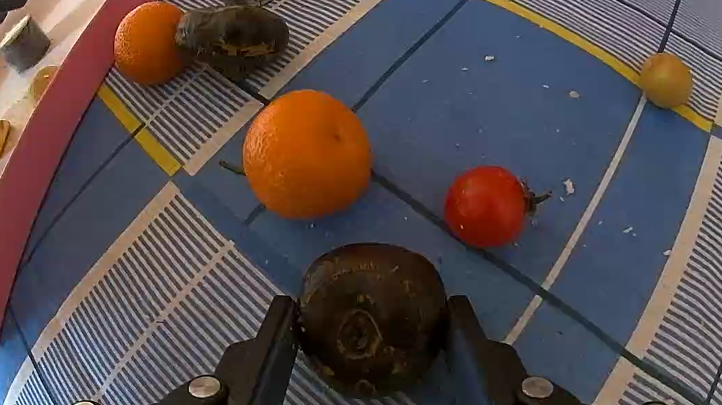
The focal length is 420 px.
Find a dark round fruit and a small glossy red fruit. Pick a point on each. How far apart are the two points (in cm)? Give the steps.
Dark round fruit: pixel (372, 308), depth ≈ 10.4 cm
Small glossy red fruit: pixel (486, 208), depth ≈ 12.0 cm
Offset across the image ≈ 4.2 cm
Depth offset = 12.0 − 10.4 = 1.6 cm
Total distance = √(offset across the image² + depth offset²) = √(4.2² + 1.6²) = 4.5 cm
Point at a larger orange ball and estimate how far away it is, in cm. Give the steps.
Position in the image: (307, 146)
Edges: (289, 92), (322, 215)
Apparent size = √((322 − 289)² + (215 − 92)²) = 127 px
Actual size ≈ 4.0 cm
Depth = focal length × actual size ÷ apparent size = 420 × 4.0 ÷ 127 = 13.2 cm
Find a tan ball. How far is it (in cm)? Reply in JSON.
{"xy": [666, 75], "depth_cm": 13.6}
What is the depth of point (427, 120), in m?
0.16
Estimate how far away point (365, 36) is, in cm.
18.1
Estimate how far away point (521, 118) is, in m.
0.15
